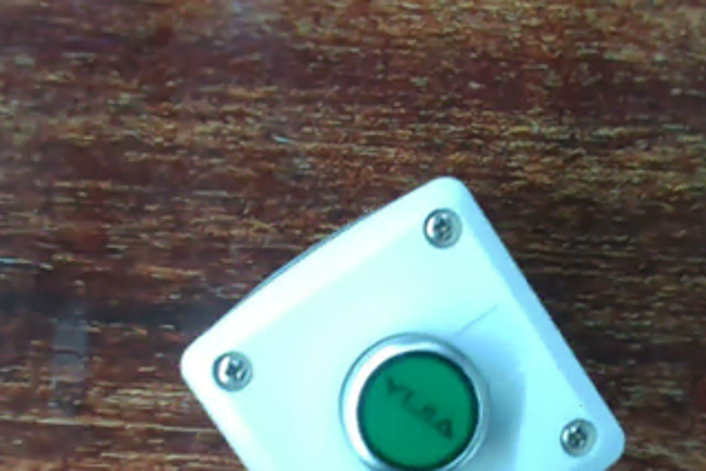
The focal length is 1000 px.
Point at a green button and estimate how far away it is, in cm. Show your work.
Pixel: (419, 405)
Opposite edges: (357, 412), (479, 412)
Apparent span = 479 - 357 = 122 px
Real span ≈ 2.4 cm
Distance = focal length * real span / apparent span = 1000 * 2.4 / 122 = 19.7 cm
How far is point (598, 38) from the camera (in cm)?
27.7
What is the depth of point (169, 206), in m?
0.269
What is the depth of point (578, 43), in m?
0.277
